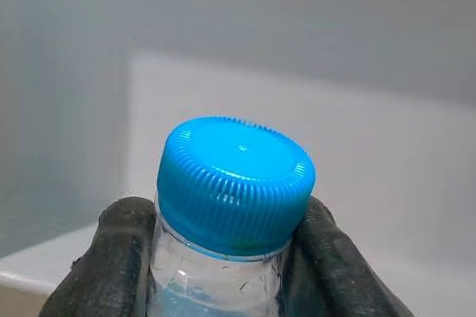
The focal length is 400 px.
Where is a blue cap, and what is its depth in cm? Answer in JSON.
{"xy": [237, 186], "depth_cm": 6.8}
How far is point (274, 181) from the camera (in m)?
0.071
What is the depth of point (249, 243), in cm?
7.3
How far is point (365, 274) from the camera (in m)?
0.065
